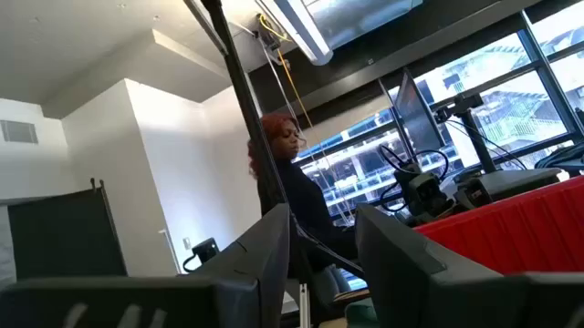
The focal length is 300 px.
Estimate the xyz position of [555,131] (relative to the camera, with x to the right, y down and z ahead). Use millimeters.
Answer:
(3092, -397, 3533)

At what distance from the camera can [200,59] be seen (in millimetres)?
3732

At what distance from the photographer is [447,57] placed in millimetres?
3949

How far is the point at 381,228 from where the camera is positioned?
0.273 feet

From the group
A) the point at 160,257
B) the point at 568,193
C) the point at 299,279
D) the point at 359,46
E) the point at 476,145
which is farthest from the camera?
the point at 359,46

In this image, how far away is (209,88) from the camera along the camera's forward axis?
4.249m

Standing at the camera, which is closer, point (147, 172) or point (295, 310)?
point (295, 310)

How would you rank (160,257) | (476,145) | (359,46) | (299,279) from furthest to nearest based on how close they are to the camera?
(359,46), (160,257), (476,145), (299,279)

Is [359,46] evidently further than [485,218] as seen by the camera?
Yes

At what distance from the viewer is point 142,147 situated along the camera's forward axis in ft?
10.713

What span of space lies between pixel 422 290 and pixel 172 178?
12.013 ft

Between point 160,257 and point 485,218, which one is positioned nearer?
point 485,218

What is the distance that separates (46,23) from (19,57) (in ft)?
1.786

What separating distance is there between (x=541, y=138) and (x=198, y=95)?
14.780 ft

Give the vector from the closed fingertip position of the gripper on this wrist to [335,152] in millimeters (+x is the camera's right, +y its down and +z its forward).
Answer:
(553, -197, 4307)

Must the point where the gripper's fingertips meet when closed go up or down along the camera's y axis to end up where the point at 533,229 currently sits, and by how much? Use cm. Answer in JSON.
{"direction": "down", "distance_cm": 8.0}

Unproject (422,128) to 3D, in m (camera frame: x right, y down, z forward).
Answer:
(0.524, -0.153, 1.239)

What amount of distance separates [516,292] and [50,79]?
4.275m

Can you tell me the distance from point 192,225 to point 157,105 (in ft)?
5.198

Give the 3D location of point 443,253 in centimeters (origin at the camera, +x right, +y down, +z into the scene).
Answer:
(3.4, 2.1, 6.9)

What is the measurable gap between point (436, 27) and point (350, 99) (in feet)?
4.618

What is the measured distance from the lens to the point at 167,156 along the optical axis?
11.472ft

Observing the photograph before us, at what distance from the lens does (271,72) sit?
4.602 meters

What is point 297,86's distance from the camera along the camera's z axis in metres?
4.411

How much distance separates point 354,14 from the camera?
3466mm

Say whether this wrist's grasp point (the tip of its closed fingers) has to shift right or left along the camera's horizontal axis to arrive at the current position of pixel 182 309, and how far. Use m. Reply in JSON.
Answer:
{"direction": "left", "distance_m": 0.024}

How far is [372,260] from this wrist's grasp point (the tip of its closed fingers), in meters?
0.026
